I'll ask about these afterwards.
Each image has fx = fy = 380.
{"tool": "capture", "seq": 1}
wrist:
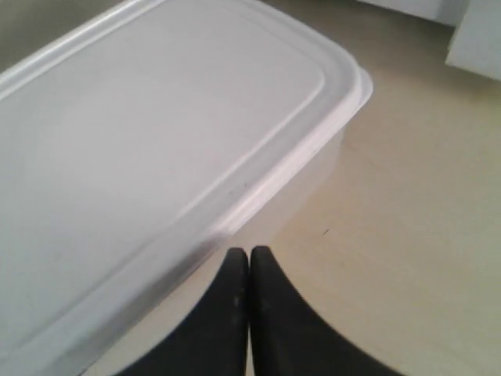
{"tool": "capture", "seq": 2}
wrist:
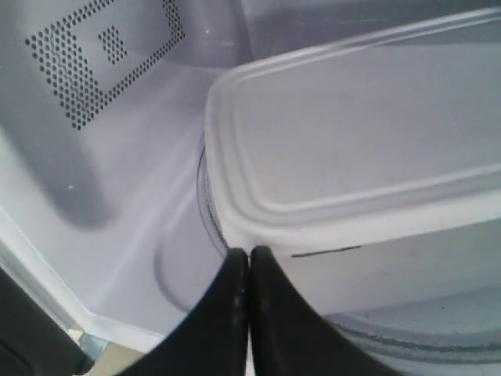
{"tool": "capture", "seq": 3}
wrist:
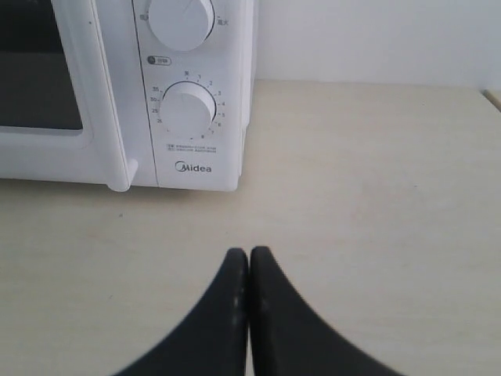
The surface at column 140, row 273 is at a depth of 33.1 cm.
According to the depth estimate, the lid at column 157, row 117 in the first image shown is 16.1 cm from the camera.
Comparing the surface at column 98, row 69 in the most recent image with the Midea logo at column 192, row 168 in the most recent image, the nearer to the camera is the surface at column 98, row 69 in the most recent image.
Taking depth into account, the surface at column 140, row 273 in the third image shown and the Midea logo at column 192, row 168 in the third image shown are 10.9 cm apart.
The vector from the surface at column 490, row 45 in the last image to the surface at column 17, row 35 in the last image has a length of 65.6 cm.
